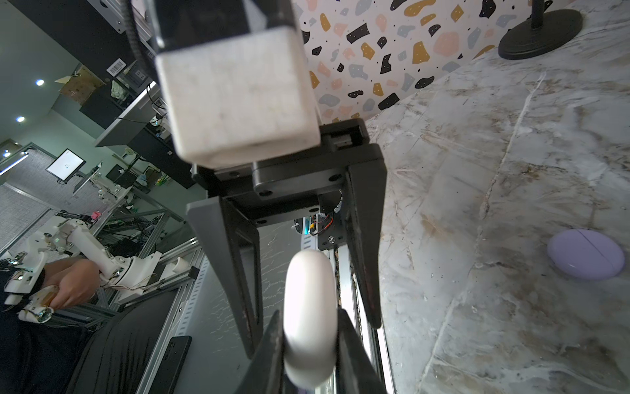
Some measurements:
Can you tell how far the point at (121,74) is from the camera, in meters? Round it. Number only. 0.65
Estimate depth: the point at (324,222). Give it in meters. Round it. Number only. 0.47
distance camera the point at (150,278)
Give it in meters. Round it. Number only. 0.77
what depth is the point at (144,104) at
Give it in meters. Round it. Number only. 0.73
